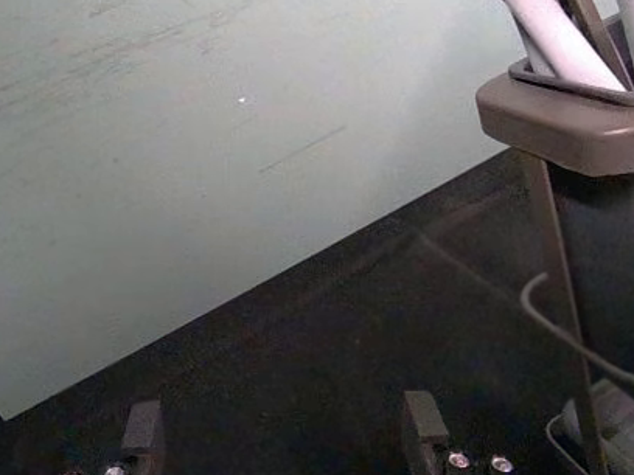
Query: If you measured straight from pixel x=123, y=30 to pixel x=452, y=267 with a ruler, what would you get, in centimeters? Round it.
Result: 43 centimeters
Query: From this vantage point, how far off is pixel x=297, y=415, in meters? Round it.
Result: 0.33 meters
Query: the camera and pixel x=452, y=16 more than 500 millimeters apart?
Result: yes
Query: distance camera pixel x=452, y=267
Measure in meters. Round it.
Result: 0.39 meters
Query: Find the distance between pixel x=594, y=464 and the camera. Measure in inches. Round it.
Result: 10 inches
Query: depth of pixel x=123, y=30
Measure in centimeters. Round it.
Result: 61 centimeters
